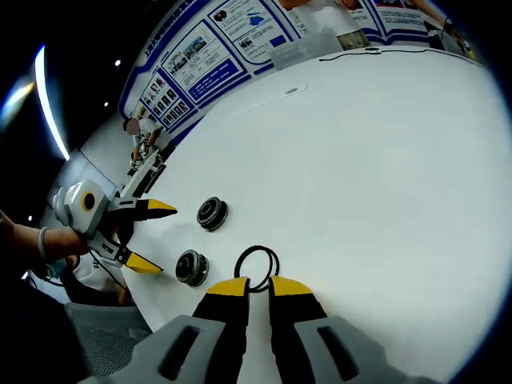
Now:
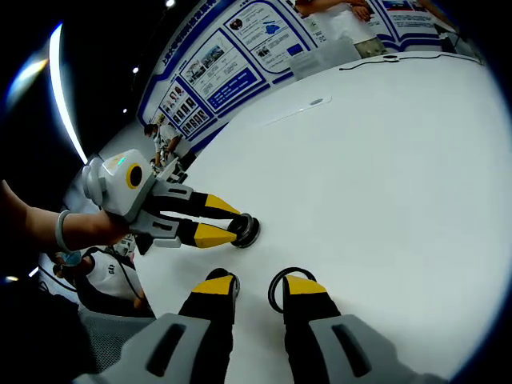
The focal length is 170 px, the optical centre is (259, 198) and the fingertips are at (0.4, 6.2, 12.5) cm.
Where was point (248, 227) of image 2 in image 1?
[216, 210]
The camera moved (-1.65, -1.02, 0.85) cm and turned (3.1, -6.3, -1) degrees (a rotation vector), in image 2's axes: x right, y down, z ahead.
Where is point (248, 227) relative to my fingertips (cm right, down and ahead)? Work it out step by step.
Match in image 1: (216, 210)
Lens distortion: too large to triangulate
Depth by eye ≈ 19.6 cm
Right of the camera = (x − centre x) × depth / focal length = (248 − 259) × 19.6 / 170 = -1.3 cm
Down from the camera = (y − centre y) × depth / focal length = (227 − 198) × 19.6 / 170 = 3.3 cm
Offset = (right, down, depth) − fingertips = (-1.3, 3.3, 19.6) − (0.4, 6.2, 12.5) = (-1.7, -2.9, 7.1) cm
If I closed now, would that point be between the fingertips? no
